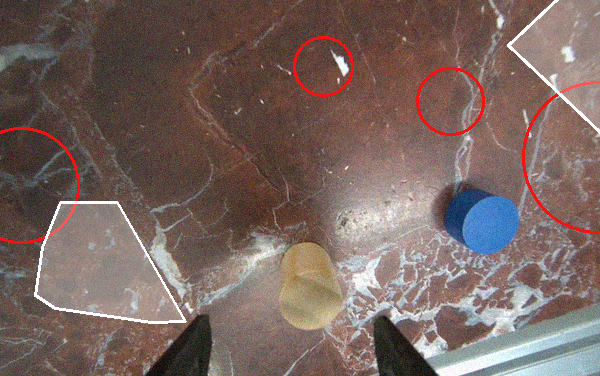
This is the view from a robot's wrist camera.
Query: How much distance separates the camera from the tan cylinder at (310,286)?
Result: about 0.115 metres
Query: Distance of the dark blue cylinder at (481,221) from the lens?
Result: about 0.129 metres
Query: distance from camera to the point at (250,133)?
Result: about 0.130 metres
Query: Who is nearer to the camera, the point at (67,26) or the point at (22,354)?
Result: the point at (67,26)
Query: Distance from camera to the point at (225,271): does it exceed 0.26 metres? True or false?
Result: false
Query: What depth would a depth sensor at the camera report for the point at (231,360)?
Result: about 0.155 metres
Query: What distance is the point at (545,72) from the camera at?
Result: about 0.132 metres
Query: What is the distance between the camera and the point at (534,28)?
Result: about 0.127 metres
